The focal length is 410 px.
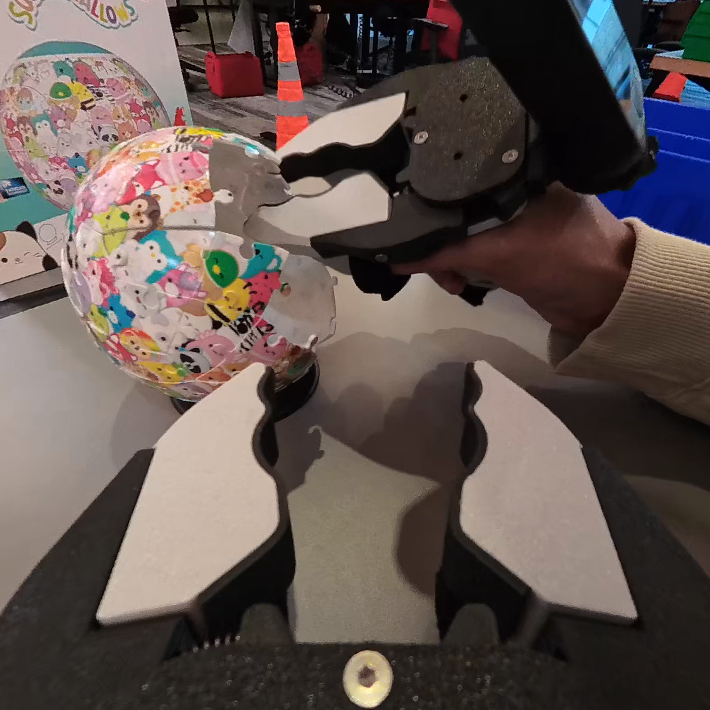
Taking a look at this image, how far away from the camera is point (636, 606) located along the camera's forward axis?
5.5 cm

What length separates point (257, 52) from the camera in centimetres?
411.4

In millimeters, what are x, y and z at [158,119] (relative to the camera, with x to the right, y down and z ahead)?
(-159, -190, 366)

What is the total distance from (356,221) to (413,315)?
143mm

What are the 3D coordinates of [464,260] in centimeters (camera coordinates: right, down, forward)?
(5.3, -4.3, 19.4)

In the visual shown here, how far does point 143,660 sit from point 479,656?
0.04 meters

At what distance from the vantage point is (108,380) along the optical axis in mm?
259

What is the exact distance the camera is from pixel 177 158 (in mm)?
164

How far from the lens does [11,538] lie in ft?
0.59

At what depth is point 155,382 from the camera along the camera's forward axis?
0.603 feet

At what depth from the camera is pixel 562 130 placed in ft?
0.48

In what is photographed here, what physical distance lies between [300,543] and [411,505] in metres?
0.06

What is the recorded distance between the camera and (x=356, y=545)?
0.18 metres

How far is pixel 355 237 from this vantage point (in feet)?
0.60

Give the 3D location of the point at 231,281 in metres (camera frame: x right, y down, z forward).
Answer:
(-0.046, -0.026, 0.160)

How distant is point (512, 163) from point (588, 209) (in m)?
0.06
